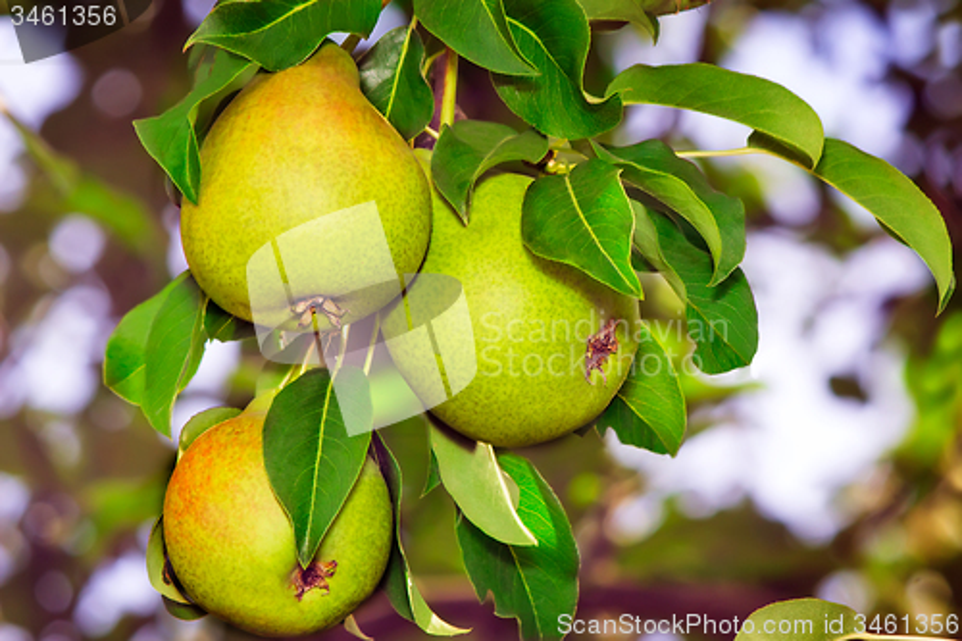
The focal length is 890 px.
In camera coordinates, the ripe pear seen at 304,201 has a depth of 8.5 inches.
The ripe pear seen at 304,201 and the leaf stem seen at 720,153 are 5.6 inches apart.
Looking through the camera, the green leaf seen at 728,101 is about 9.9 inches away.
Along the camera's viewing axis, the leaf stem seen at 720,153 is 11.3 inches out.
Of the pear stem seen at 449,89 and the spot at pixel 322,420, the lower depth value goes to the spot at pixel 322,420.
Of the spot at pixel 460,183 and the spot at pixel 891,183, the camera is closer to the spot at pixel 460,183.
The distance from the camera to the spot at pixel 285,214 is 8.5 inches.
